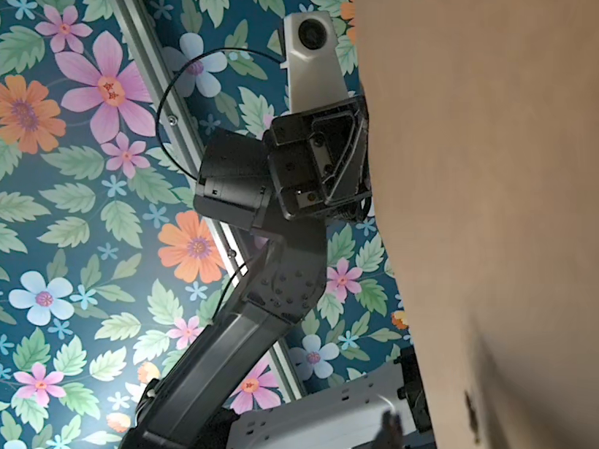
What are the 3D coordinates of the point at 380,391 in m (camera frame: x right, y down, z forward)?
(0.095, 0.175, 0.569)

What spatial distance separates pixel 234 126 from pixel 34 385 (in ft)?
1.775

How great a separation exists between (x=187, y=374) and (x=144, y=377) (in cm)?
53.4

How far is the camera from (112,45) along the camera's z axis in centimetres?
81.1

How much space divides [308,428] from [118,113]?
0.534 m

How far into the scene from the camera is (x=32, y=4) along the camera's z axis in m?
0.805

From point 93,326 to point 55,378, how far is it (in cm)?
11.1

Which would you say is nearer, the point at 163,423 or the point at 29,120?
the point at 163,423

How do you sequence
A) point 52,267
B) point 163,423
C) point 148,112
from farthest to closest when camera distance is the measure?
point 52,267 > point 148,112 > point 163,423

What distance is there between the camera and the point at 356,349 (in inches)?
37.98

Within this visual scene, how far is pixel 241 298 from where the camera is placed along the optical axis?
483 mm

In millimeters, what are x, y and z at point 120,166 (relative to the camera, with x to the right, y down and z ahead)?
(-252, -89, 880)

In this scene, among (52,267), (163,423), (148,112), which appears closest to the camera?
(163,423)

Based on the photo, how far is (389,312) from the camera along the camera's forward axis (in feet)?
3.048

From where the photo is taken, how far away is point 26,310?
0.991m

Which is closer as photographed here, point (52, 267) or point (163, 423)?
point (163, 423)

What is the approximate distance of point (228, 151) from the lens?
1.473 feet

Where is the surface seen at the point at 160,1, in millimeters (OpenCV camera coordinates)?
(-186, -303, 783)

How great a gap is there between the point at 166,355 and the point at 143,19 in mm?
533

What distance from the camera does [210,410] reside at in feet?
1.755

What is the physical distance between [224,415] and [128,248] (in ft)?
1.392

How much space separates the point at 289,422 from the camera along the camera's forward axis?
0.566 metres
